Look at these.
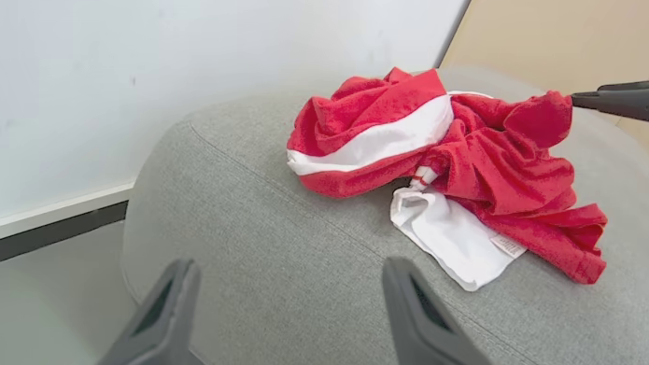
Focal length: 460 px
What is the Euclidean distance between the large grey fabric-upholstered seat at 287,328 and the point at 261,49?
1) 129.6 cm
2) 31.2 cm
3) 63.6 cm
3

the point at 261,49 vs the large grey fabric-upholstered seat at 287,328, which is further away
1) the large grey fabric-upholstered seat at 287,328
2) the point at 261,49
2

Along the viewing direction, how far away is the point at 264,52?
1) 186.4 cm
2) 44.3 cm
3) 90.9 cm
3

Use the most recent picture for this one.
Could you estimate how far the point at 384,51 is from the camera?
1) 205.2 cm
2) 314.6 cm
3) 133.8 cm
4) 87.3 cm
3

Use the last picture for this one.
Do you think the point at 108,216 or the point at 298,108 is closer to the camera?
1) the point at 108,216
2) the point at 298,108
2

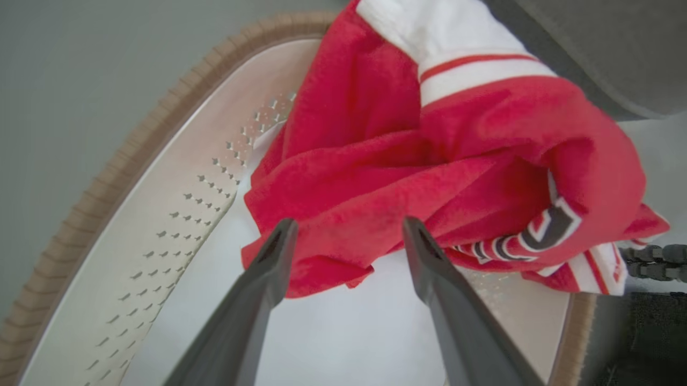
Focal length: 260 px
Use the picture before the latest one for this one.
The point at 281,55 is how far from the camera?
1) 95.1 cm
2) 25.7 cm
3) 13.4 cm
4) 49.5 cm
1

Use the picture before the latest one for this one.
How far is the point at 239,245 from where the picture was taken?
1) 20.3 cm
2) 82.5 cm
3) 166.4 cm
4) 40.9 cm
4

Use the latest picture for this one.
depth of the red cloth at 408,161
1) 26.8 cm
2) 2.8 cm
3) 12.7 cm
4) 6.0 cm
3

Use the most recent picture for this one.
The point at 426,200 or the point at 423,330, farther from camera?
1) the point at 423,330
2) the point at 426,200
1

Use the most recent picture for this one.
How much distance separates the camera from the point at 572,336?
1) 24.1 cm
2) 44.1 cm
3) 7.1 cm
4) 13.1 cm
4

